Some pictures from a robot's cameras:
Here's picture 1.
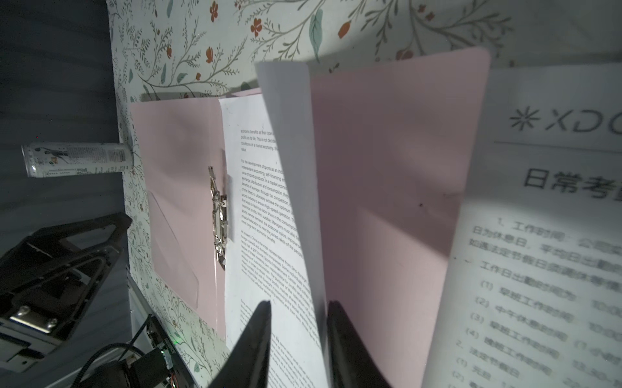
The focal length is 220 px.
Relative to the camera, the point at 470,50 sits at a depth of 0.108 meters.
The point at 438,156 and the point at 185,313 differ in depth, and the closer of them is the point at 438,156.
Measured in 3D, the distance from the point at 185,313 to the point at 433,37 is 0.489 meters.
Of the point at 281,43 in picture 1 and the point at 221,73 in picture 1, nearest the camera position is the point at 281,43 in picture 1.
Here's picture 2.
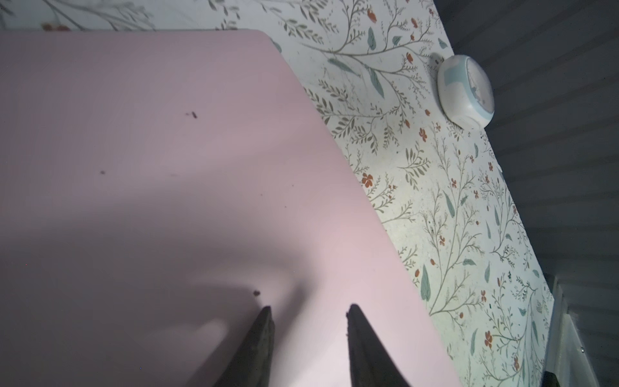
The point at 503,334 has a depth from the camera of 0.287 meters.
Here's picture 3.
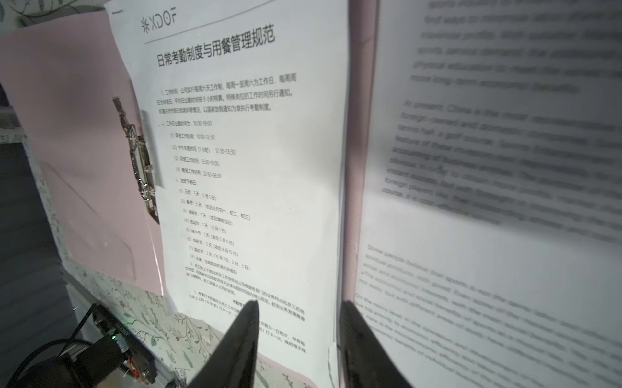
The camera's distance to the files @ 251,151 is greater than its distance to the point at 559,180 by 0.063 meters.
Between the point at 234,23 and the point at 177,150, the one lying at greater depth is the point at 177,150.
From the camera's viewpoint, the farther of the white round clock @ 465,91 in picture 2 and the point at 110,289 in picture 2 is the white round clock @ 465,91 in picture 2.
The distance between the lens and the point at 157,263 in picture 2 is 0.086 meters.
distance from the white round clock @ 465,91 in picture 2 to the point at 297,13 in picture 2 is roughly 0.237 meters
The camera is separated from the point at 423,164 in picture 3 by 0.112 meters.
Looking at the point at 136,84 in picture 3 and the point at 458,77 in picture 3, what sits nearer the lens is the point at 458,77 in picture 3.
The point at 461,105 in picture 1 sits 0.111 meters from the camera.
